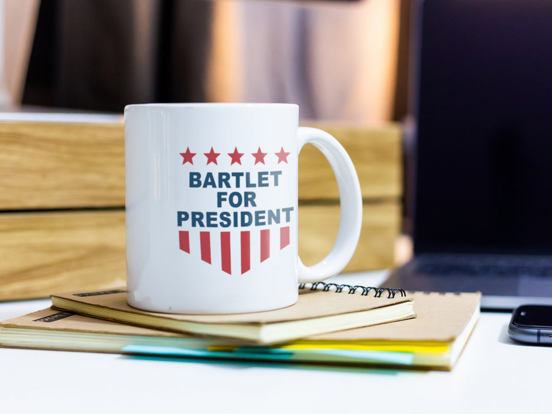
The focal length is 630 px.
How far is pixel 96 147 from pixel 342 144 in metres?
0.28

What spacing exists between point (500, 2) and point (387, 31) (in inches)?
18.4

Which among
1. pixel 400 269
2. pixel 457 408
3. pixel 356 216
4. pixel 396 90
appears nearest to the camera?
pixel 457 408

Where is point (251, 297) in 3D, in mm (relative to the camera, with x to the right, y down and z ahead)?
(-15, 58, 398)

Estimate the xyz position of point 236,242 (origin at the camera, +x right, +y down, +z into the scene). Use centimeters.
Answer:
(-2, 2, 39)

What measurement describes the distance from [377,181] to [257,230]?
385 millimetres

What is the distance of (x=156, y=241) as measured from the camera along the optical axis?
40 cm

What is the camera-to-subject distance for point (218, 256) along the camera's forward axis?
15.4 inches

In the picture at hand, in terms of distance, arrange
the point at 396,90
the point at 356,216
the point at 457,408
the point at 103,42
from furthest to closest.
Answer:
the point at 396,90 → the point at 103,42 → the point at 356,216 → the point at 457,408

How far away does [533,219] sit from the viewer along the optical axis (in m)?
0.71

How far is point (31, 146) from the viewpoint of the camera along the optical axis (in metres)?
0.59

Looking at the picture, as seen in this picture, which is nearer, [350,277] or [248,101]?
[350,277]

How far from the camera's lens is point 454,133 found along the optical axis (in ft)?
2.42

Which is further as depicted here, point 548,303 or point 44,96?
point 44,96

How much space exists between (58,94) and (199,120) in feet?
2.03

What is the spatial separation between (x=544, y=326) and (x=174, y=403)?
25 centimetres

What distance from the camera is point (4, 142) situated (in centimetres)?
57

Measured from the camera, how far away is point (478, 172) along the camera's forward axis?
0.73m

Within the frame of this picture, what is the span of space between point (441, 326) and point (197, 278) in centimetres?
16

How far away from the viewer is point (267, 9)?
1062mm

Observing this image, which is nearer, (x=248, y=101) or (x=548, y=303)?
(x=548, y=303)

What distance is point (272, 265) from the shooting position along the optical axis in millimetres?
407

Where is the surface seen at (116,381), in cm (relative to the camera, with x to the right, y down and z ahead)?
(-9, 10, 36)
